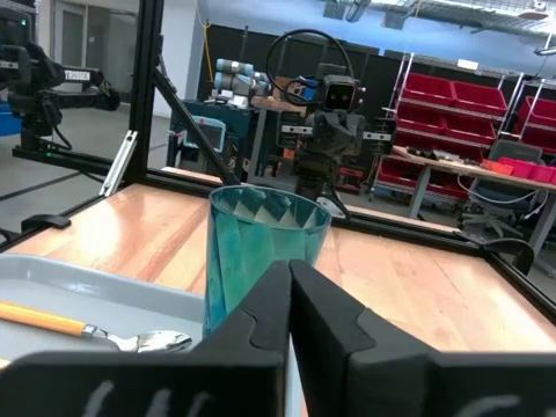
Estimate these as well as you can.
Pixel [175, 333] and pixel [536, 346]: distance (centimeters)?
43 cm
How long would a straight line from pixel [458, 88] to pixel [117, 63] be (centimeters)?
376 cm
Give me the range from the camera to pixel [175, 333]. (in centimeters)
32 cm
